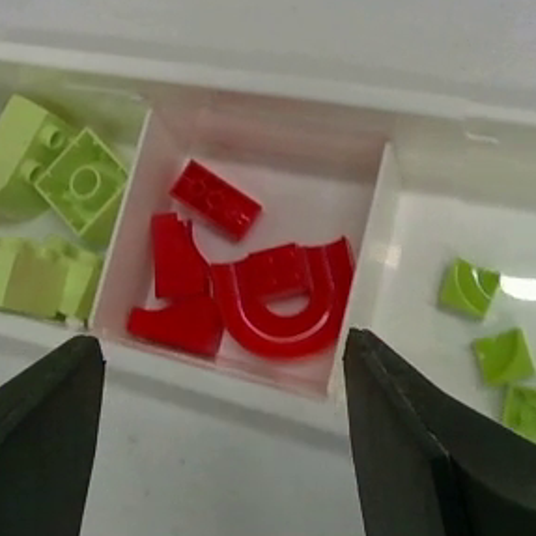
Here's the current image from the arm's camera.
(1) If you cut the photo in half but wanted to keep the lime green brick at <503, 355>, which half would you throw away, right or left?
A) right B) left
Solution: B
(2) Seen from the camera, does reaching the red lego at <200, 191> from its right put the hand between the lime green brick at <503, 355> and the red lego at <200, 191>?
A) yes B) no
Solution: A
